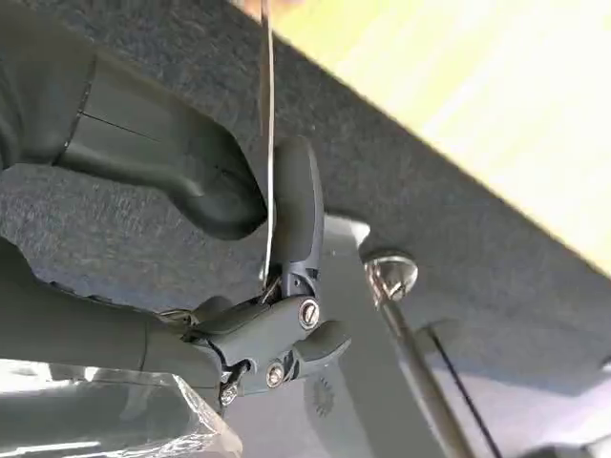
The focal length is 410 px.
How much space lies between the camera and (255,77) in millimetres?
1006

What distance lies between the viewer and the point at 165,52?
898 mm

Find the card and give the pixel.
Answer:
(267, 106)

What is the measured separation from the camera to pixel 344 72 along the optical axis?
0.721 feet

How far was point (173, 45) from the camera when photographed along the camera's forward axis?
0.89 m

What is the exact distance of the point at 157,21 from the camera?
854mm

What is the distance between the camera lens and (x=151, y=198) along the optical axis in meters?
1.12
